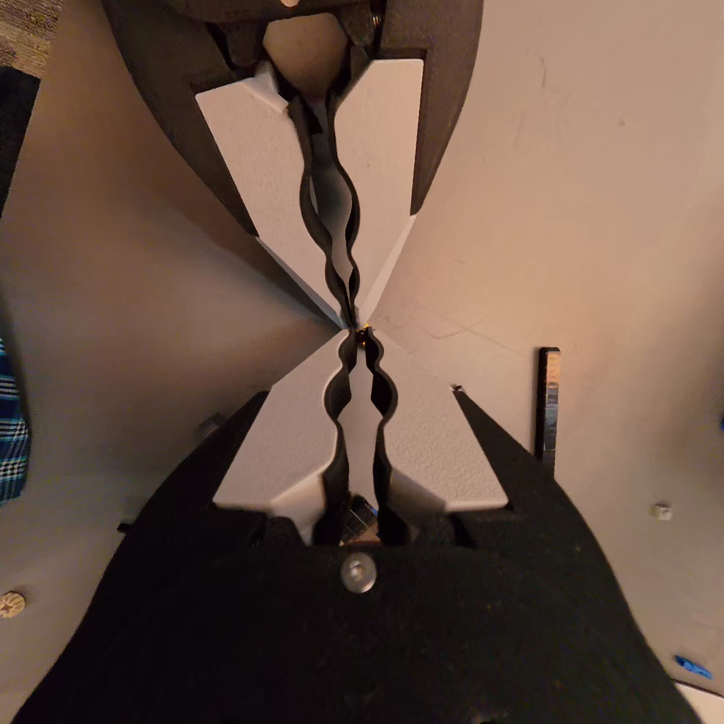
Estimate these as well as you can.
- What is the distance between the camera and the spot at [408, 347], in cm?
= 17.2
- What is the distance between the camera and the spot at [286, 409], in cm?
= 8.7
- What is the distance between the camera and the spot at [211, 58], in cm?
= 7.8
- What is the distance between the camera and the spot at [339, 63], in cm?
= 9.7
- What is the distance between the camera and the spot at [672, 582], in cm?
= 19.7
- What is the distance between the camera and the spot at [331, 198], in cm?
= 16.2
